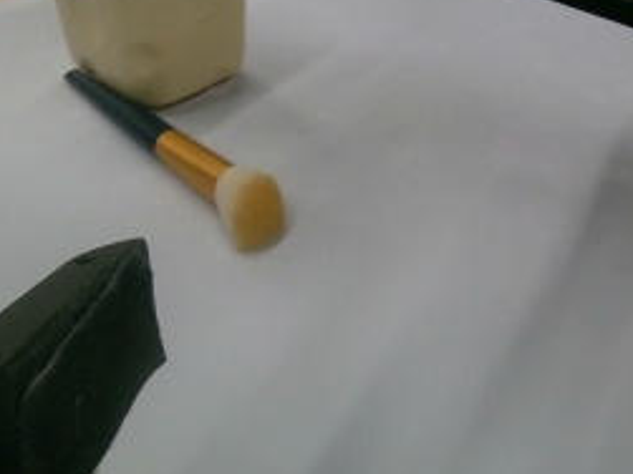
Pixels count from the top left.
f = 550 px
Tell me the distance between the point at (x=457, y=318) and the smaller brush at (x=230, y=192). Use centimeters.
11.2
Camera distance of the smaller brush at (x=230, y=192) in centimeters?
24.1
I want to know how far the point at (x=601, y=69) is from the camera. Use centimeters.
40.1
i need the depth for the point at (x=177, y=150)
Use centimeters.
26.7
Distance of the point at (x=450, y=442) from the lens in centimeters?
19.3
Camera distance of the point at (x=402, y=346) in centimeters?
21.9
From where this photo was taken, how far away is the point at (x=457, y=318) in centimeters?
23.1
